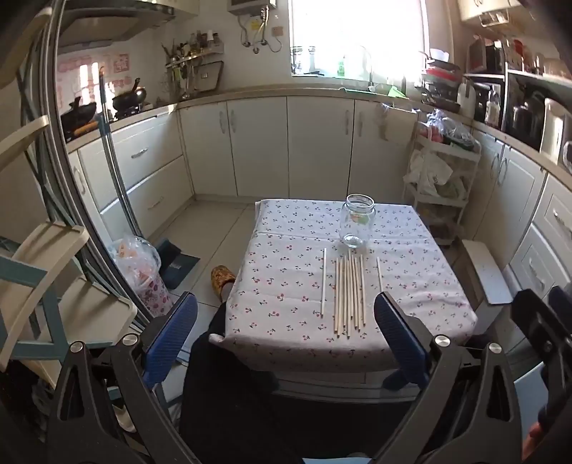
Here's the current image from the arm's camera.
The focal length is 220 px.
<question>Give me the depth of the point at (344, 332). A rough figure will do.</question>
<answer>Maybe 36 centimetres.</answer>
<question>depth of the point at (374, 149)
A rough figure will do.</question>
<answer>It's 111 centimetres away.</answer>
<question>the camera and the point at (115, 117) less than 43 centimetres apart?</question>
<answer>No</answer>
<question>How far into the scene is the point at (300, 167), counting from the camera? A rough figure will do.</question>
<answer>129 centimetres, roughly.</answer>
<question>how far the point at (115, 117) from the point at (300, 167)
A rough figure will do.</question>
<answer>Straight line: 132 centimetres.</answer>
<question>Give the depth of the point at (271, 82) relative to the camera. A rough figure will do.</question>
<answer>Close to 144 centimetres.</answer>
